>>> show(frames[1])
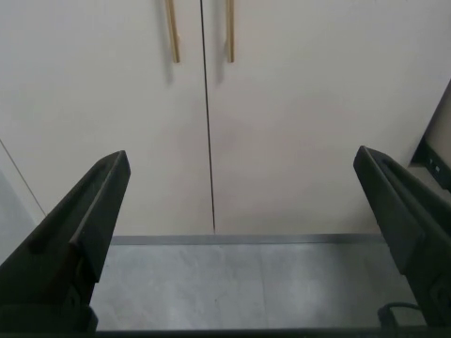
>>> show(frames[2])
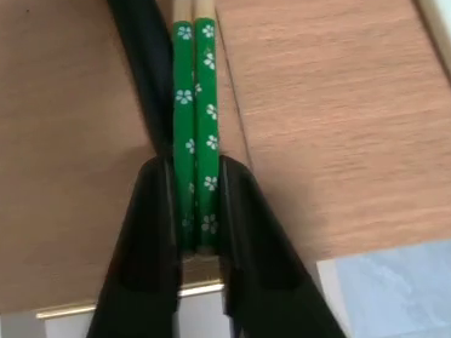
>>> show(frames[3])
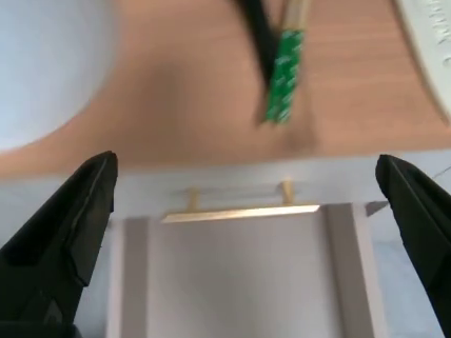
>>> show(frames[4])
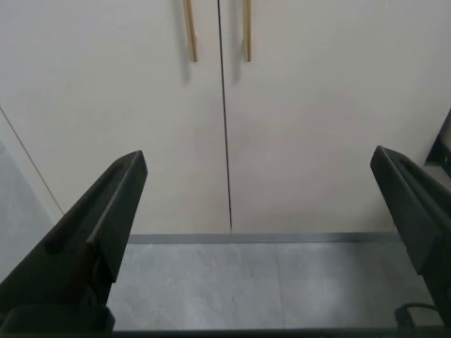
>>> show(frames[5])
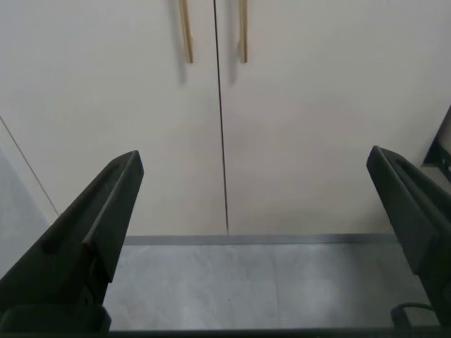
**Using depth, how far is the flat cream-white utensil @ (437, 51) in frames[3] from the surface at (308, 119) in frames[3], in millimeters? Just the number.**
97

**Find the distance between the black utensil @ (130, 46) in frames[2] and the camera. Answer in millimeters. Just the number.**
128

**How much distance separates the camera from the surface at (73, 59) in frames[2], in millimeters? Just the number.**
140

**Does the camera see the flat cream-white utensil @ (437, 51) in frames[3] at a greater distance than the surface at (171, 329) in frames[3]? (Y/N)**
N

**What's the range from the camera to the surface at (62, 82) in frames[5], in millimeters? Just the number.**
491

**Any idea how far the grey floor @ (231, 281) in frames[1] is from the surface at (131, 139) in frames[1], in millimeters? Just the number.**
430

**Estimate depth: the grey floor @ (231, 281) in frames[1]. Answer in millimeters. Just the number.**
756

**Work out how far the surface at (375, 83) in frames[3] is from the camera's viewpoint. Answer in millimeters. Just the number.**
228

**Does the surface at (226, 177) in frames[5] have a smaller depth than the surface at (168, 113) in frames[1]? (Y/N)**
N

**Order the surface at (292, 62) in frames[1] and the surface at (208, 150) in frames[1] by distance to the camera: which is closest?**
surface at (292, 62) in frames[1]

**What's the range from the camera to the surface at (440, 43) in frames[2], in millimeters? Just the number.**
159

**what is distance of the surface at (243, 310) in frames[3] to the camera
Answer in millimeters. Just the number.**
564

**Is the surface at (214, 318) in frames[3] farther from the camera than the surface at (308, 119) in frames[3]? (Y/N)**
Y

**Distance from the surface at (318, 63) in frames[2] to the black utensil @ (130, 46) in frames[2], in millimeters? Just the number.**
69

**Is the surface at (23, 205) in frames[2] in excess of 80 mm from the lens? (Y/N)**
Y

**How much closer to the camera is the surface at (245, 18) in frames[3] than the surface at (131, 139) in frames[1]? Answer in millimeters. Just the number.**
308

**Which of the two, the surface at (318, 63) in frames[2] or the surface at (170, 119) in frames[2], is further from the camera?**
surface at (318, 63) in frames[2]

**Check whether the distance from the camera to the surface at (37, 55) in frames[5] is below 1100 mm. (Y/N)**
Y

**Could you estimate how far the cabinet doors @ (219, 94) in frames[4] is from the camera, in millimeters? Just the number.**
511

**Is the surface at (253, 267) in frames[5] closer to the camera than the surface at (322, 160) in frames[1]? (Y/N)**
N

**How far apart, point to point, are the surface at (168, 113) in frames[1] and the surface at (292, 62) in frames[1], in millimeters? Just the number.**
217

